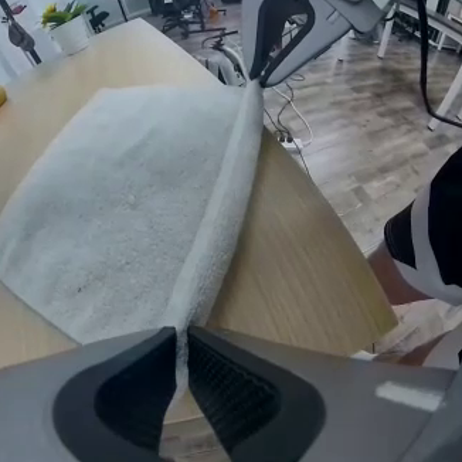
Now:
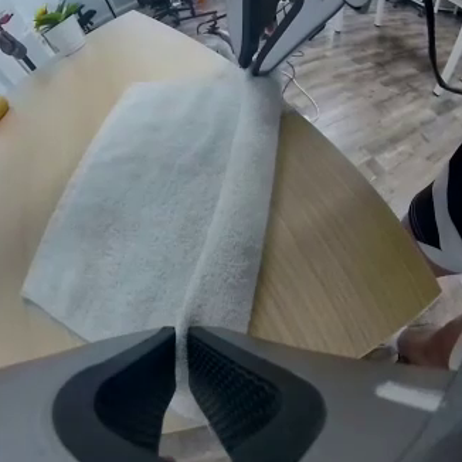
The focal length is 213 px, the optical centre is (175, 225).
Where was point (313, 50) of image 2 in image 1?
[314, 75]
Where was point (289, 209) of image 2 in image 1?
[258, 222]
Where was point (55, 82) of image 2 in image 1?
[56, 79]
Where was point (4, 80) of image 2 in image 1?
[9, 70]
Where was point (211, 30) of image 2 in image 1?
[216, 46]
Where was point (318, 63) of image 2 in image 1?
[317, 88]
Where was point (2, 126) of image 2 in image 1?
out of view
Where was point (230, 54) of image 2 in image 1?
[231, 71]
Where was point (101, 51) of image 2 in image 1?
[104, 54]
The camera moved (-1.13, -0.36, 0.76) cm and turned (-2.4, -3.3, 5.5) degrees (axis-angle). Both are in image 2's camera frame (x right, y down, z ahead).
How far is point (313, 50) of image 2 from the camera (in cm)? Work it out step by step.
In image 1: (314, 75)
Lens distortion: too large to triangulate
Estimated depth ≈ 128.4 cm
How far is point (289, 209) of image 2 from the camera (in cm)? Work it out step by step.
In image 1: (258, 222)
Lens distortion: too large to triangulate
Estimated depth ≈ 14.0 cm
